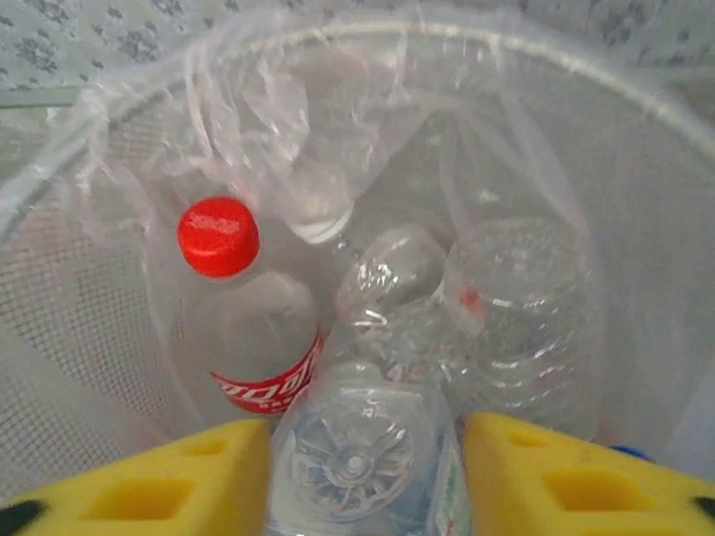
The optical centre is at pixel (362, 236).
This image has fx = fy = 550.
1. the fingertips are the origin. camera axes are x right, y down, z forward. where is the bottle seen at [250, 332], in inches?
(-2.0, 0.3, 6.0)
